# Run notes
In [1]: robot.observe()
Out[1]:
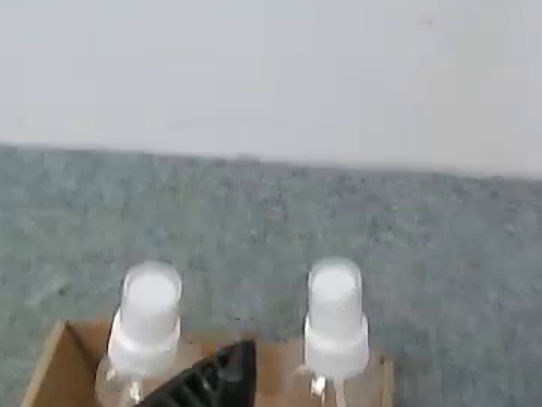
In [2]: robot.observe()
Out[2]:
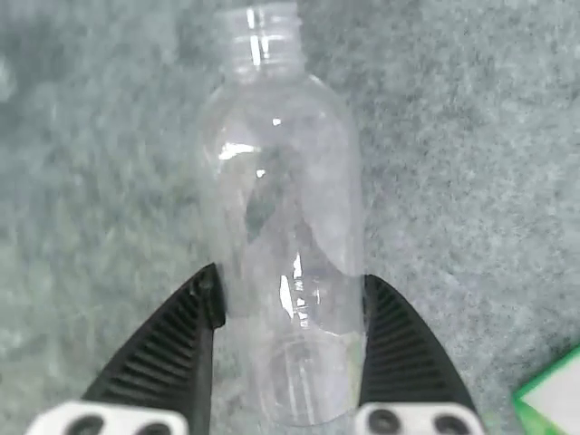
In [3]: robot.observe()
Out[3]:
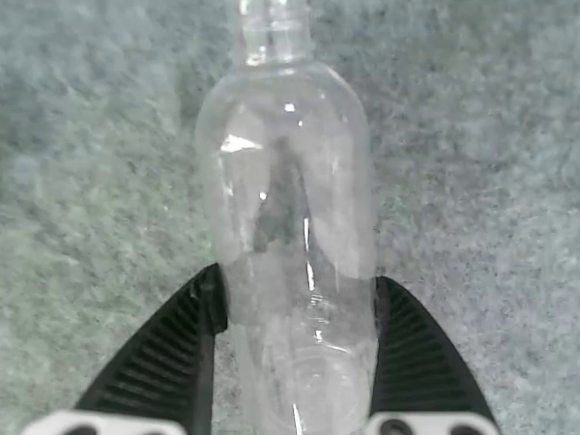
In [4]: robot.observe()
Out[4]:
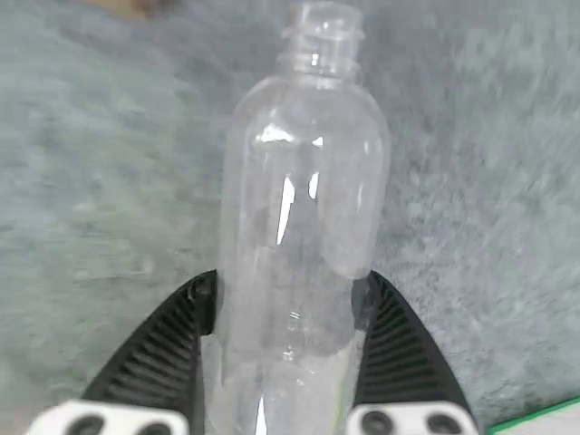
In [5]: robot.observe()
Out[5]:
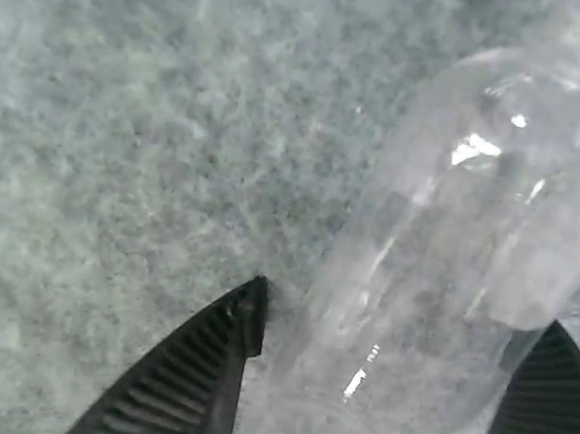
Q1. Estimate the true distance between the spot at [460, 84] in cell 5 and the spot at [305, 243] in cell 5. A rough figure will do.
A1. 5 centimeters.

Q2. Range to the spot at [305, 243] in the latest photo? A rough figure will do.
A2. 12 centimeters.

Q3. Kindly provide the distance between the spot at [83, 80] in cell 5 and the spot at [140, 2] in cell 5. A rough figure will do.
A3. 2 centimeters.

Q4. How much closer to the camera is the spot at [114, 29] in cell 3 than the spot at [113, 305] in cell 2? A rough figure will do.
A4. 4 centimeters.

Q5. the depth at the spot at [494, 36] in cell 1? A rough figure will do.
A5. 47 centimeters.

